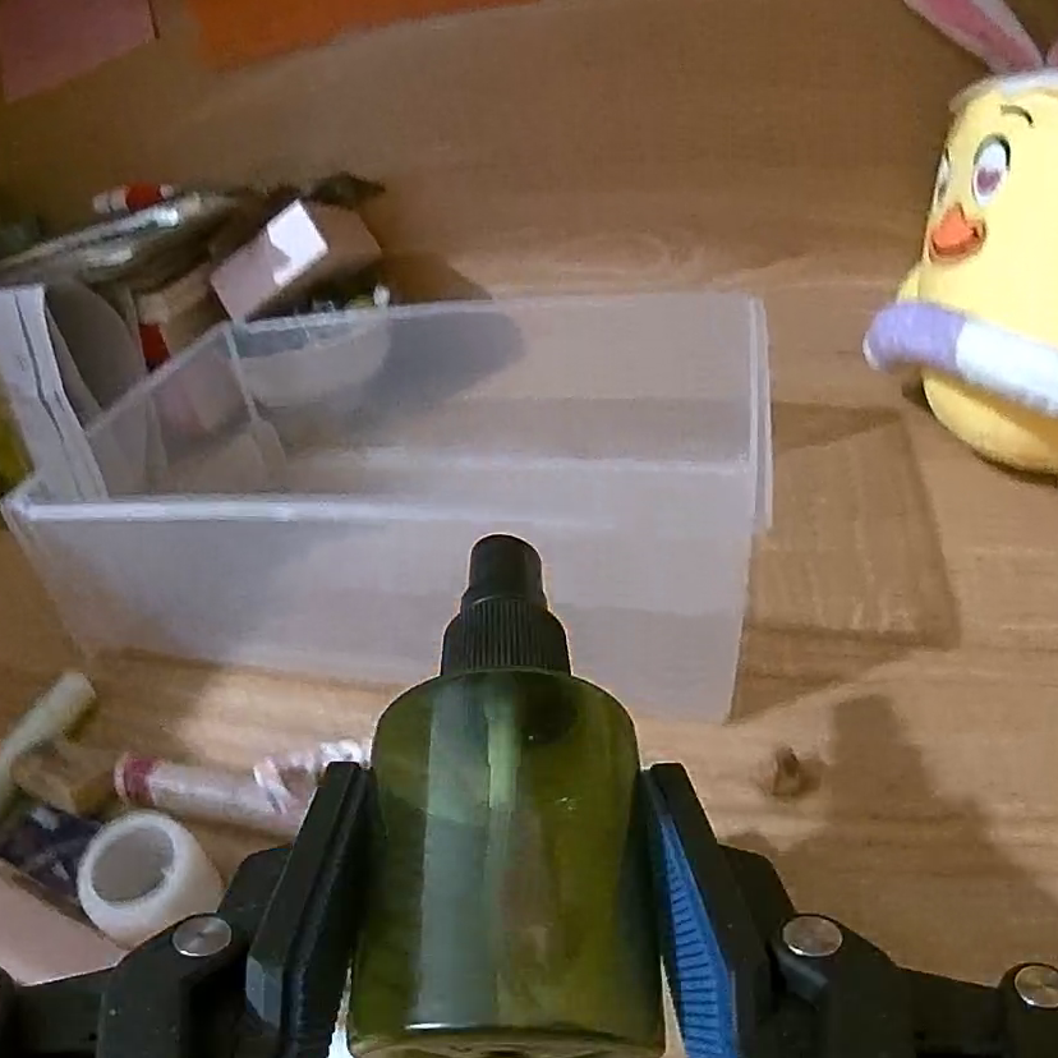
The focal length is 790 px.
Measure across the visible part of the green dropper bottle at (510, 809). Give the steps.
Actual size ≈ 3.4 cm
Edge pixels: (377, 809), (633, 809)
Size in pixels = 633 - 377 = 256 px
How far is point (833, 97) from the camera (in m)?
0.319
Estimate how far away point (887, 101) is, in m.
0.310
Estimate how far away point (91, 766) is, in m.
0.234
